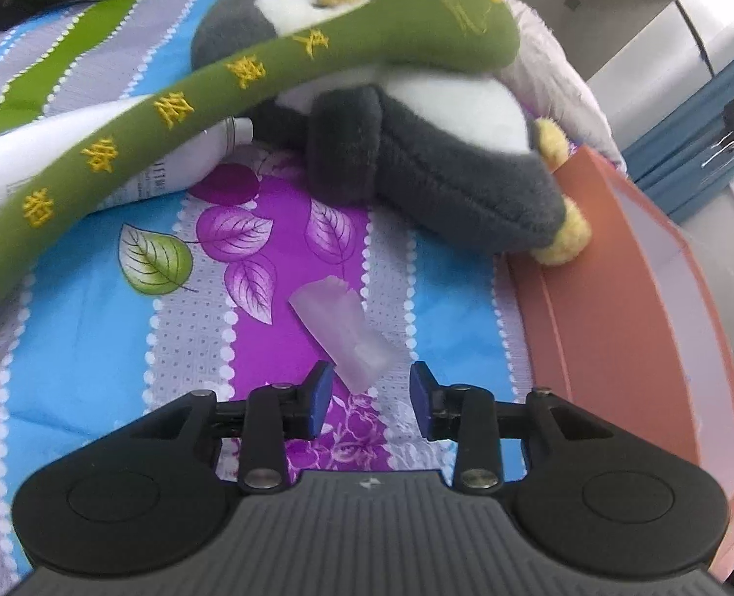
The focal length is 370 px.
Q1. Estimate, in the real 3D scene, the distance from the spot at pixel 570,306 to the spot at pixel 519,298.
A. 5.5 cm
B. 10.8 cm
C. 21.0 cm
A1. A. 5.5 cm

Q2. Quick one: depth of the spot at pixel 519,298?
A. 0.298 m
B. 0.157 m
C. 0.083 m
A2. A. 0.298 m

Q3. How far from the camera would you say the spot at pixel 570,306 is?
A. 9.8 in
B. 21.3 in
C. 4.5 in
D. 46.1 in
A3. A. 9.8 in

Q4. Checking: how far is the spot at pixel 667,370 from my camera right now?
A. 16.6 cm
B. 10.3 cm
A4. A. 16.6 cm

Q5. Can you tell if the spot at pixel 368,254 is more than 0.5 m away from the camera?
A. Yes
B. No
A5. B. No

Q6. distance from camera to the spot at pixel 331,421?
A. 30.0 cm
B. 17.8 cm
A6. B. 17.8 cm

